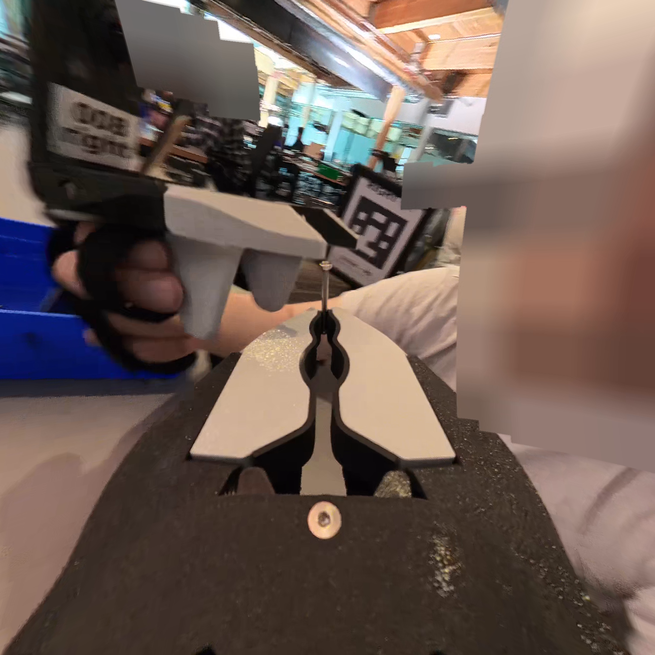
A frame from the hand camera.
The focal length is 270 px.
| farther target (pixel <88, 29>, the grey counter @ <71, 425>) | grey counter @ <71, 425> |
| pixel <567, 469> or pixel <367, 369> in front | pixel <367, 369> |
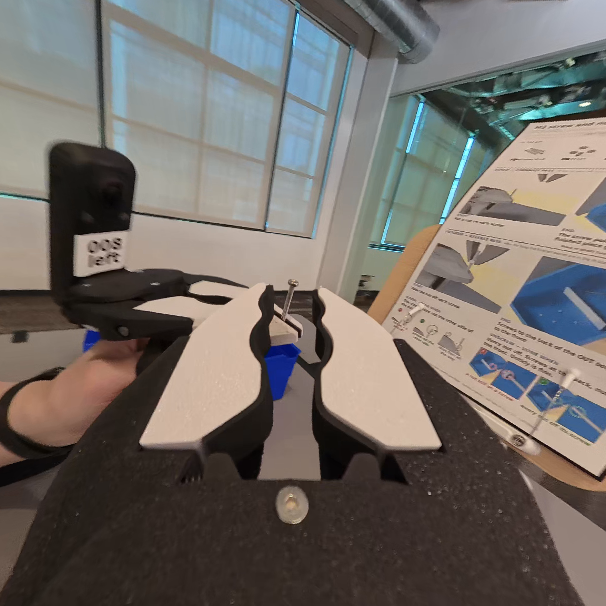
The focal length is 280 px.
| farther target (the instruction sheet @ <535, 303>, pixel <223, 114>) | pixel <223, 114> |
| the screw @ <289, 298> or the blue bin @ <280, 371> in front | screw |
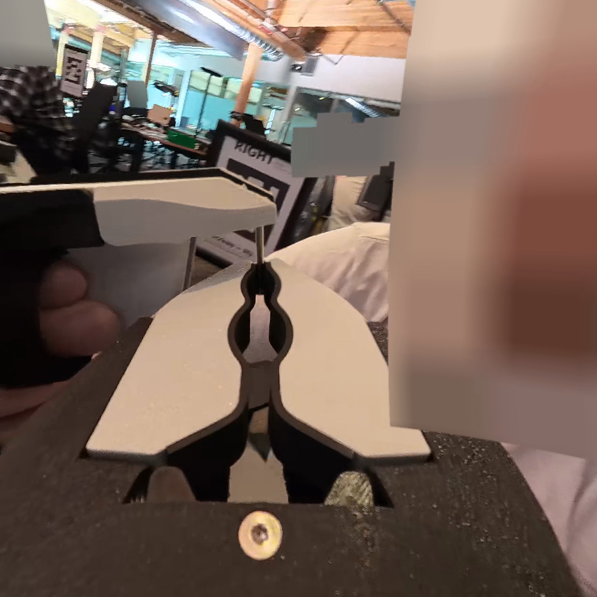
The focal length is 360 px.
| farther target (pixel <243, 205>, the black-and-white marker board @ <253, 159>) | black-and-white marker board @ <253, 159> |
| pixel <219, 134> or pixel <129, 439> in front | pixel <129, 439> |
